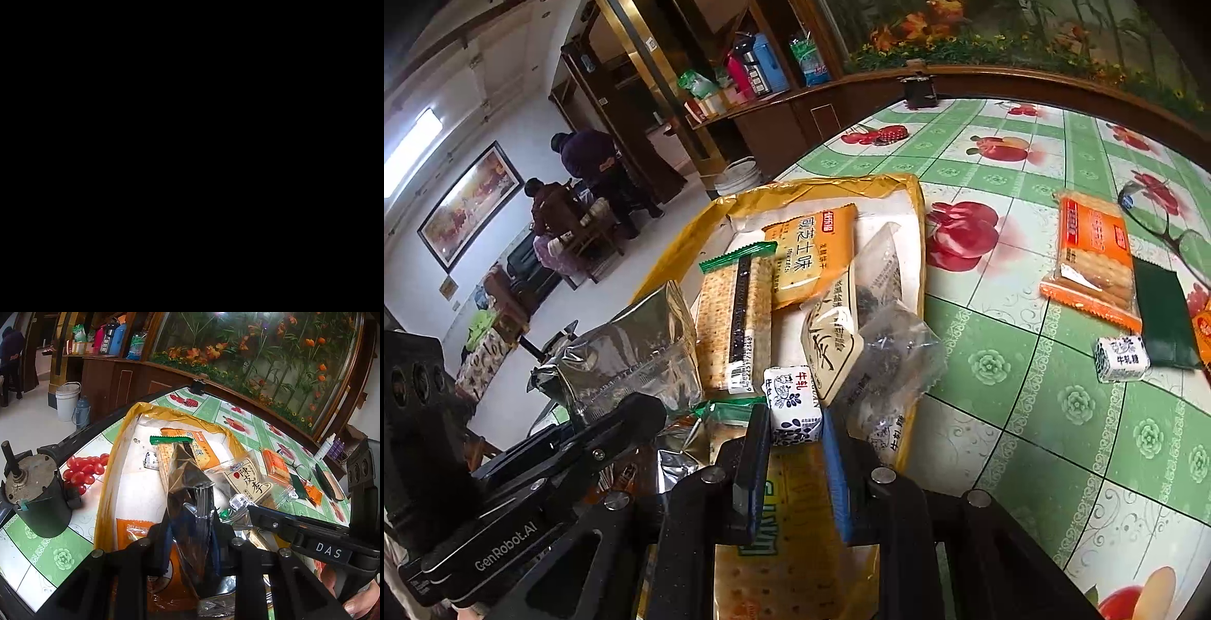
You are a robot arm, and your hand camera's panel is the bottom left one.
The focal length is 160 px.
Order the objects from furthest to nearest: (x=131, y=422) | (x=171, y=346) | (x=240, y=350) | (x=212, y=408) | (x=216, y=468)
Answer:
(x=171, y=346) > (x=240, y=350) > (x=212, y=408) > (x=216, y=468) > (x=131, y=422)

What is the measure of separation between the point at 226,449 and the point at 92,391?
5.069 feet

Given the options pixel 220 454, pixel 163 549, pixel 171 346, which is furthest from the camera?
pixel 171 346

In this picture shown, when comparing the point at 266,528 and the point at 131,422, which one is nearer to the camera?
the point at 266,528

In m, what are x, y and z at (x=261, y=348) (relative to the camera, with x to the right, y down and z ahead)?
(0.602, -1.000, 0.973)

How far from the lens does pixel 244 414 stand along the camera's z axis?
0.621 m

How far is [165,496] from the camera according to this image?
0.595ft

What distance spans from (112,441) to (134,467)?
64 mm

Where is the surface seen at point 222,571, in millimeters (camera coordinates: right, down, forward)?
(16, 52, 64)

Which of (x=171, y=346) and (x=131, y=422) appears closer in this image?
(x=131, y=422)

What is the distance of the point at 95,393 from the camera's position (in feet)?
4.023

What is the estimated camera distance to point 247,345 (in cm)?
98.0

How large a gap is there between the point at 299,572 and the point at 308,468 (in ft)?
1.839

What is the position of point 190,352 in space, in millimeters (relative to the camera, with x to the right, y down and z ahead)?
(7, -972, 1103)

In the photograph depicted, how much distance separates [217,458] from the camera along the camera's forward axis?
0.247m

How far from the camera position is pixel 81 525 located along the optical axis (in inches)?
4.72

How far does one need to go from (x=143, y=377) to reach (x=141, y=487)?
4.581 feet

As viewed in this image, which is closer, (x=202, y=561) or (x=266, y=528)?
(x=202, y=561)

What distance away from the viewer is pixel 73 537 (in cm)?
10.7

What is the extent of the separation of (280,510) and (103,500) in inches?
10.34

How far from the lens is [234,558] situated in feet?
0.223

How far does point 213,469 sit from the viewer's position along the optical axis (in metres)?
0.225

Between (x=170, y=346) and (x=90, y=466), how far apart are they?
143.1 cm
